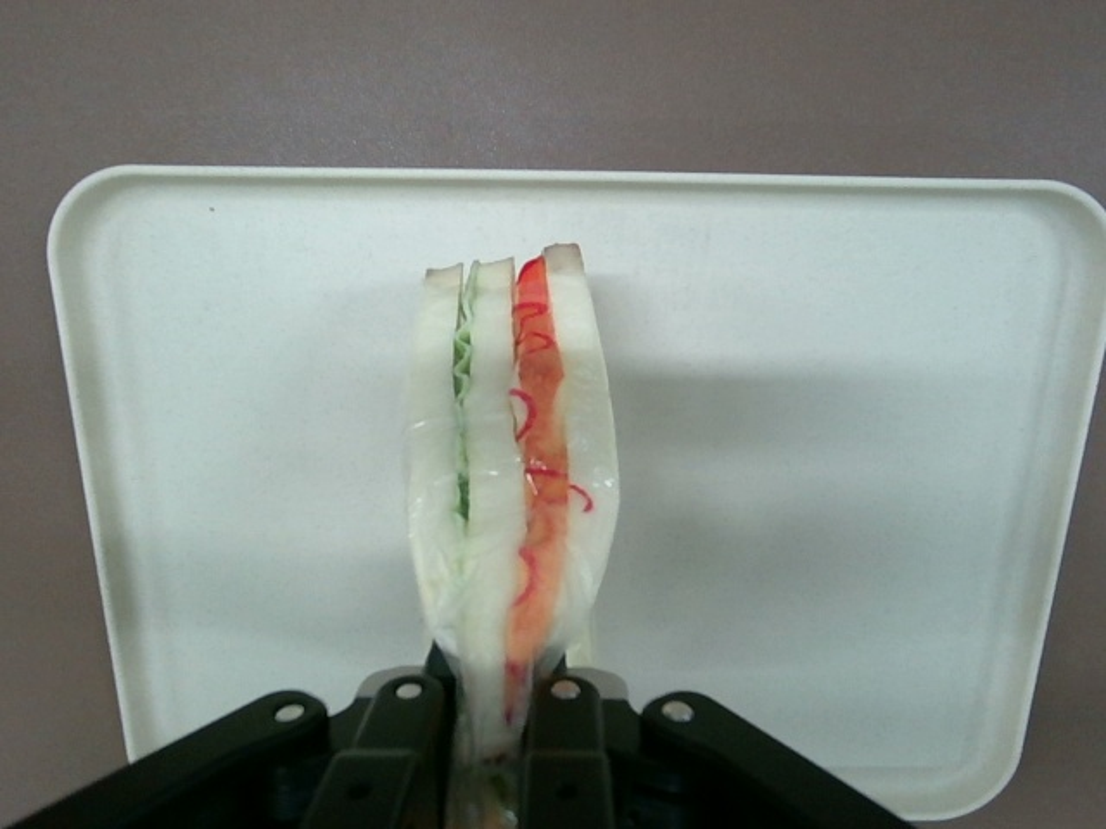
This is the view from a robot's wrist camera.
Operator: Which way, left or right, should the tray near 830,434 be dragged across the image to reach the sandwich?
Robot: Left
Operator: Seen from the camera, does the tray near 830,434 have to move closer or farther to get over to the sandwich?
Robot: Closer
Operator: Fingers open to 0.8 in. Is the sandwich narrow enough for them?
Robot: Nope
